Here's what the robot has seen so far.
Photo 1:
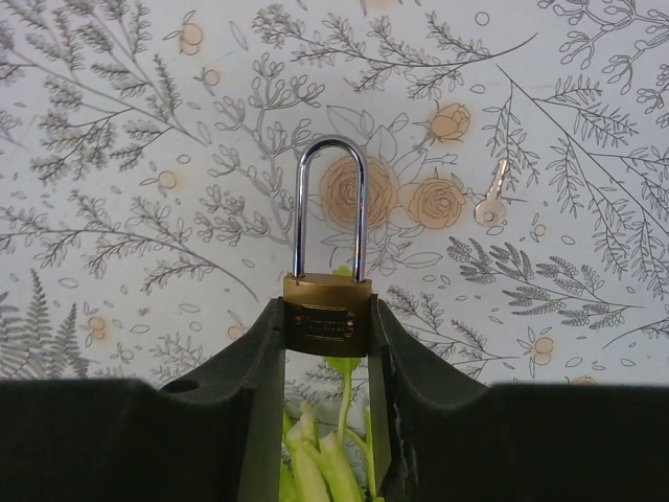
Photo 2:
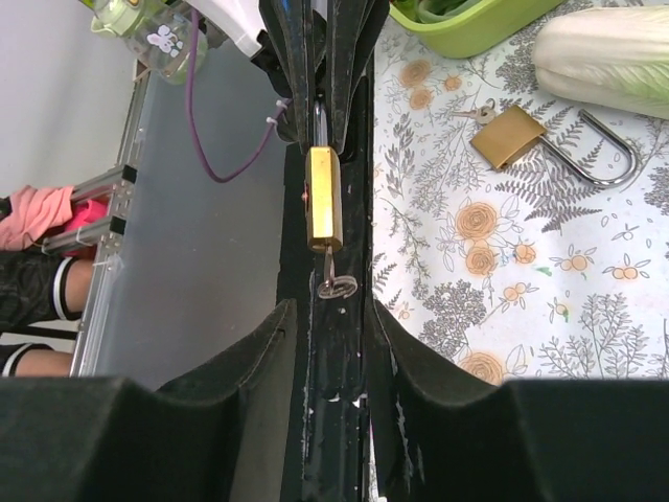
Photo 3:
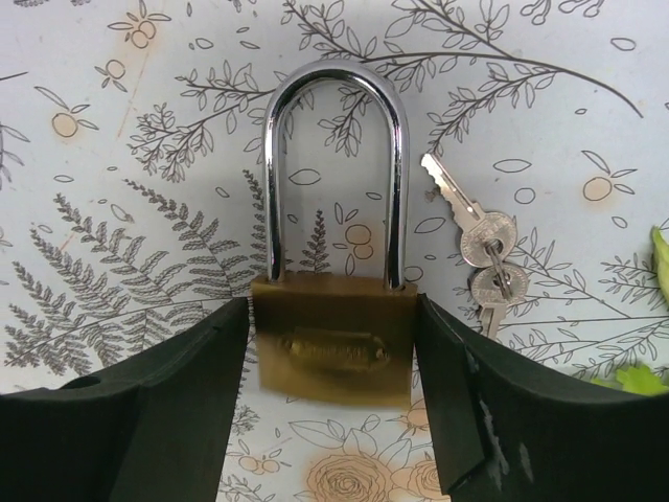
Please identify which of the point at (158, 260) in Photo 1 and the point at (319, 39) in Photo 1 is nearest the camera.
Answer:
point at (319, 39) in Photo 1
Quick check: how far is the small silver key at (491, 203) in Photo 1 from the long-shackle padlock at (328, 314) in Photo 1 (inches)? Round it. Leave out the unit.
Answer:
5
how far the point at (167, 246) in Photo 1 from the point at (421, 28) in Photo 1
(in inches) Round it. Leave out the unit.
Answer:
7
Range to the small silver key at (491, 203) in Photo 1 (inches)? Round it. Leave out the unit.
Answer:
8
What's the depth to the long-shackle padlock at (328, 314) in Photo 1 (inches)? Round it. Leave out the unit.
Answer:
5
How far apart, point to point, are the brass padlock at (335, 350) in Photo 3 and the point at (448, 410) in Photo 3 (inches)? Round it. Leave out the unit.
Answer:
2
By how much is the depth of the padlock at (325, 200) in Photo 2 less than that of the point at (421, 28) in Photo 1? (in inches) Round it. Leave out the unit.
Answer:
2
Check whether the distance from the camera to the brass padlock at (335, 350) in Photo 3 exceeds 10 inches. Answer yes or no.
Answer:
no
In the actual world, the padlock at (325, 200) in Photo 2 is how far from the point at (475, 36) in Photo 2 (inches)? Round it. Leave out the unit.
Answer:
15
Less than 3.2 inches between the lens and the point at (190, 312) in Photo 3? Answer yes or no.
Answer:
no
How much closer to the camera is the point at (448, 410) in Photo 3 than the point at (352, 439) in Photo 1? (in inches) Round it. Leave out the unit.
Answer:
5
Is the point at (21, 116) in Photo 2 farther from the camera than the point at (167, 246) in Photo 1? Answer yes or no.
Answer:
yes
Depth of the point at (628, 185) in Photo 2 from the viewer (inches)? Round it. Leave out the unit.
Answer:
14
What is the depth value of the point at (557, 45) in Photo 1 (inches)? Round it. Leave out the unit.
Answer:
7
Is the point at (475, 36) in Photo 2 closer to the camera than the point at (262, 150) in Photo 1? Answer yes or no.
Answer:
no
